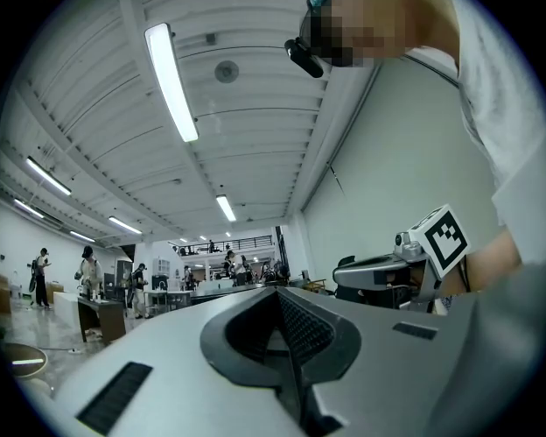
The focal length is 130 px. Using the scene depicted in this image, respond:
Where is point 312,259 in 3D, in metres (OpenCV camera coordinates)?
(0.934, 0.968, 2.957)

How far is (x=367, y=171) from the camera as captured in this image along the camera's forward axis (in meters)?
1.33

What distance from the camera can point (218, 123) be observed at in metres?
1.44

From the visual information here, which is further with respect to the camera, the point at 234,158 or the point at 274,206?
the point at 274,206

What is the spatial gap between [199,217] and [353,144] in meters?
3.96

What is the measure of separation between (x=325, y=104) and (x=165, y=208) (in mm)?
3856

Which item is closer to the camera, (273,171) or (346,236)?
(346,236)

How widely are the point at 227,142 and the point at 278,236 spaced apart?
8.655ft

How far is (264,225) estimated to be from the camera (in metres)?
3.67

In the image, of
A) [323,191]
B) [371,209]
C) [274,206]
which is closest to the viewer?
[371,209]

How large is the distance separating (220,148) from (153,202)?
2.19 meters

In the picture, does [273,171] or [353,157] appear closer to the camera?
[353,157]

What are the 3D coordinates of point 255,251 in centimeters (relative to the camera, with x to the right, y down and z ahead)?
(-47.3, 92.0, 358.0)

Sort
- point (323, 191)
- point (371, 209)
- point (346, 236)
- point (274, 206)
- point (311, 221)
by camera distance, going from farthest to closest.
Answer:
point (274, 206)
point (311, 221)
point (323, 191)
point (346, 236)
point (371, 209)

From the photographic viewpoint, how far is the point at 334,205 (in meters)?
2.04

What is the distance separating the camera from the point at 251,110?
4.479 ft

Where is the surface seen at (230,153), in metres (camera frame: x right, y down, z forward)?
(-0.675, -1.032, 1.941)

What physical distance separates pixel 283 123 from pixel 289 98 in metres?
0.36

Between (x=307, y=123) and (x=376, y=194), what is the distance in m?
1.35

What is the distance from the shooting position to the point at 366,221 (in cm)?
144.6

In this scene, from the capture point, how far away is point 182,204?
111.60 inches

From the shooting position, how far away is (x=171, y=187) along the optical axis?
88.69 inches

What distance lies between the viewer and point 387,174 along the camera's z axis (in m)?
1.09
